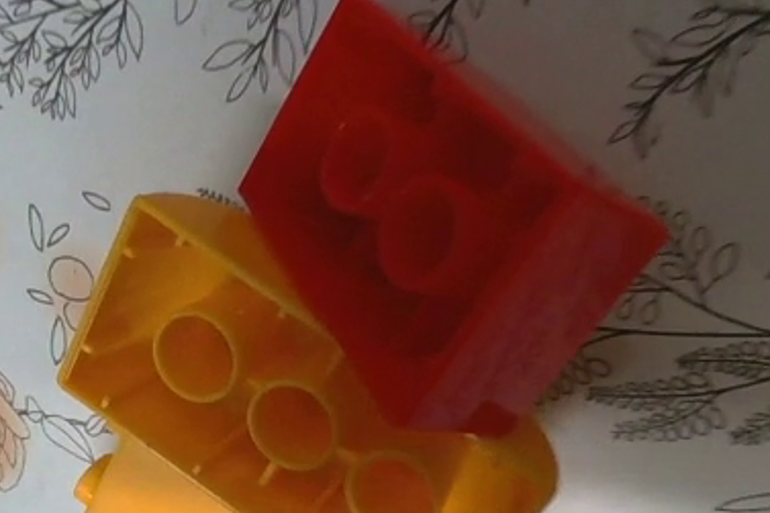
Operator: From the camera's view, the space between the red lego at (x=448, y=238) and the upturned orange lego at (x=284, y=452) lies on which side of the upturned orange lego at (x=284, y=452), right or left?
Robot: Right.
Operator: To make the red lego at (x=448, y=238)'s bounding box enclose the upturned orange lego at (x=284, y=452) as well, do you extend it on the left or right side?
Robot: Left.
Operator: Going from the top of the image toward the bottom, which do you get to later: the red lego at (x=448, y=238) or the upturned orange lego at (x=284, y=452)?
Robot: The upturned orange lego.
